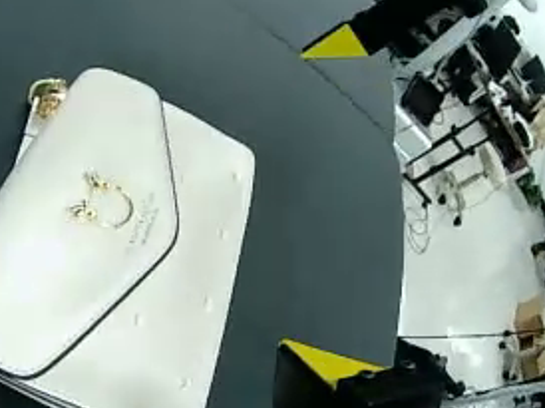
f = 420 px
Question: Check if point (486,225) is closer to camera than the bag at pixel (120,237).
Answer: No.

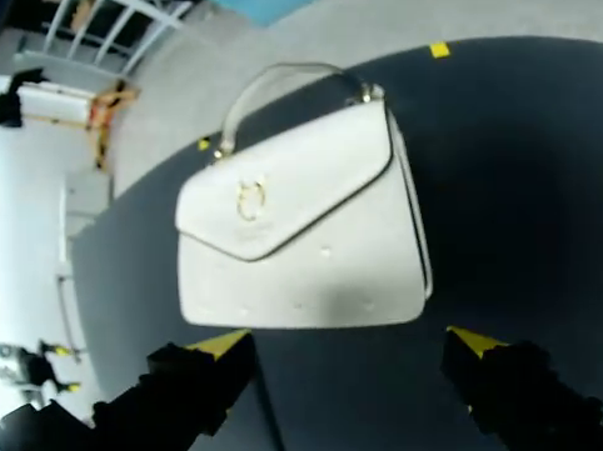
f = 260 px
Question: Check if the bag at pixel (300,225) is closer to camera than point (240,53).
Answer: Yes.

